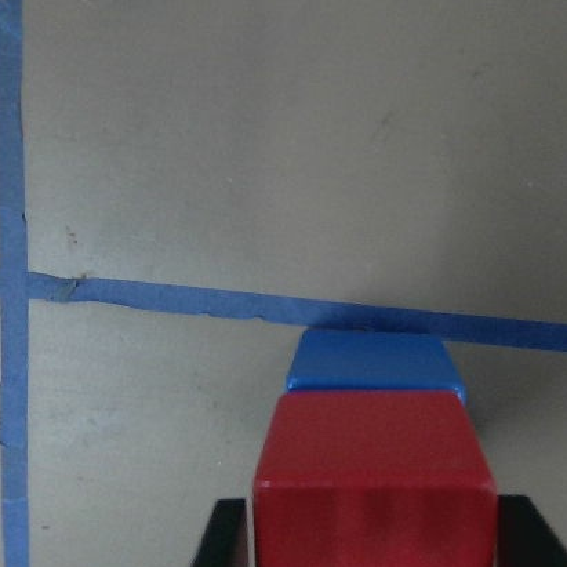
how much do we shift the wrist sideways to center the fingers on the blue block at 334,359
From here, 0.008 m to the left.
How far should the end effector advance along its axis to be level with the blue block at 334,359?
That'd be 0.037 m.
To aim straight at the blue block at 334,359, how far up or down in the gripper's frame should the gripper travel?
Moving 0.035 m up aligns it.
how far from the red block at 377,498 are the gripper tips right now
Looks like 0.034 m.
